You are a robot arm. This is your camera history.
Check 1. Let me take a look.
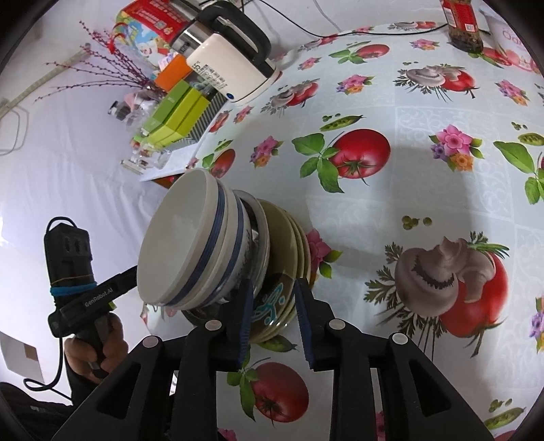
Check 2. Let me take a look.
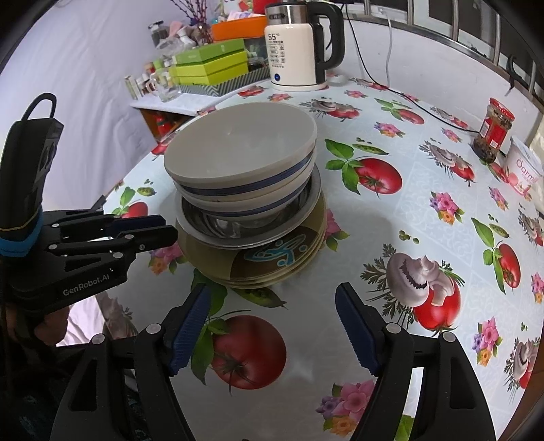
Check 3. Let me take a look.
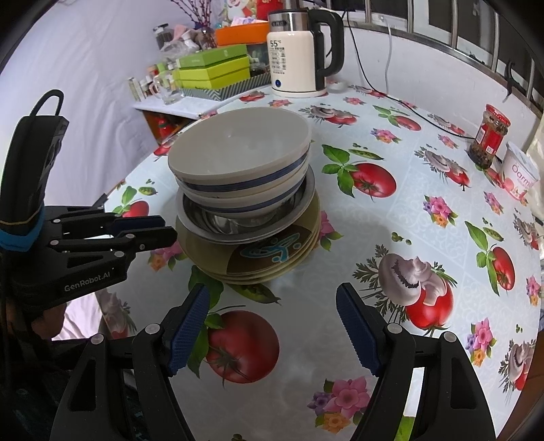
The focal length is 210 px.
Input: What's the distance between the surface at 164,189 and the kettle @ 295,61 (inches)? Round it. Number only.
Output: 15
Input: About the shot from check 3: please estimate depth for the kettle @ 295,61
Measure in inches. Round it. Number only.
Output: 14
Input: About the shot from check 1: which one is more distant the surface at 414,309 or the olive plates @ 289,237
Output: olive plates @ 289,237
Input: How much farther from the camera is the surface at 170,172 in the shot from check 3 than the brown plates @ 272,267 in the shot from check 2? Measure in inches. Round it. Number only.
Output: 6
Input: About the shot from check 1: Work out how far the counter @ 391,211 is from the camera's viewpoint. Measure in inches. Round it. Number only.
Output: 6
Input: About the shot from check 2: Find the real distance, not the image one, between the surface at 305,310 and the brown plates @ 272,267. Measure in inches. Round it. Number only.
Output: 2
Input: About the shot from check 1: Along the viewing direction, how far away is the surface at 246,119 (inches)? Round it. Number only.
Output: 15
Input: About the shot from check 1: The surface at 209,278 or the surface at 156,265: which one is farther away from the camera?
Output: surface at 156,265
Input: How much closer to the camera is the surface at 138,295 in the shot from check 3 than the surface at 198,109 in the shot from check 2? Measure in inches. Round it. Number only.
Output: 10
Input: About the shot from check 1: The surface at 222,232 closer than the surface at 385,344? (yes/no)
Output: no
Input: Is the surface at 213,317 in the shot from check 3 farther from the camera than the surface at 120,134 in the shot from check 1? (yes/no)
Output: no
